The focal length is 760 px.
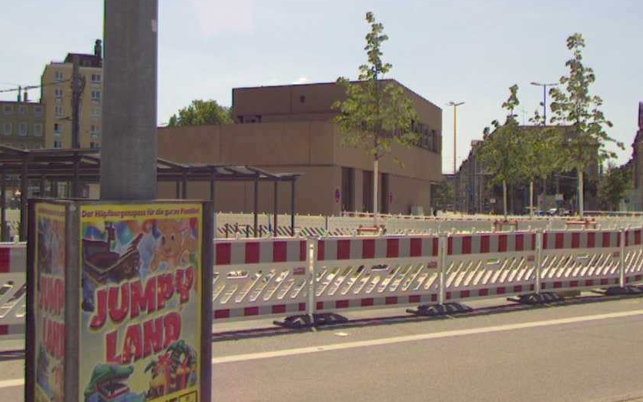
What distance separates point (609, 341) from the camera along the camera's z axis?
8074 mm

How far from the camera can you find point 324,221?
26814mm

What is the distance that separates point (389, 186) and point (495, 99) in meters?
12.7

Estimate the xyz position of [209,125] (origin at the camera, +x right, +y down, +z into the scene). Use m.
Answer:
(-4.79, -3.07, 31.89)

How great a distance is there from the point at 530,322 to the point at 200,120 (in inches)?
955

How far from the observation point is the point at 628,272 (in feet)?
45.5

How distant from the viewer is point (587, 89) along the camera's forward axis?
2075cm

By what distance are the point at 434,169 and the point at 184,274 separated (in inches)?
1890

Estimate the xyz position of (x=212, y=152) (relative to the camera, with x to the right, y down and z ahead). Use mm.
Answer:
(-4631, -1971, 31860)

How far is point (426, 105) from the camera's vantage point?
47.5 m

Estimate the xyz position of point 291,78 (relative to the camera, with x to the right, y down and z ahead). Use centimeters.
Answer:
(-165, -628, 4049)

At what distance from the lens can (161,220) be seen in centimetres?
252

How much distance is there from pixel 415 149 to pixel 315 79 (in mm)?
8110

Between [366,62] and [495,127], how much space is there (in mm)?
9558

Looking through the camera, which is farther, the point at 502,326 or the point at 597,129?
the point at 597,129

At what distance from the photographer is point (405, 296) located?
10582 millimetres

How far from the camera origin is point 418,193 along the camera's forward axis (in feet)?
149

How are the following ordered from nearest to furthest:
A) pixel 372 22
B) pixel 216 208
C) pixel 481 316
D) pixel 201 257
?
pixel 201 257 < pixel 481 316 < pixel 372 22 < pixel 216 208

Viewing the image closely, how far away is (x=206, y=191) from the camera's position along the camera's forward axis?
105 ft

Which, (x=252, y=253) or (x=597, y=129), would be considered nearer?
(x=252, y=253)

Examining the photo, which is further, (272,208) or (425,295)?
(272,208)

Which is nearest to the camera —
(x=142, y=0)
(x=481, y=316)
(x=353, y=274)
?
(x=142, y=0)

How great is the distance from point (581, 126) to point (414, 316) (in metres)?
12.2
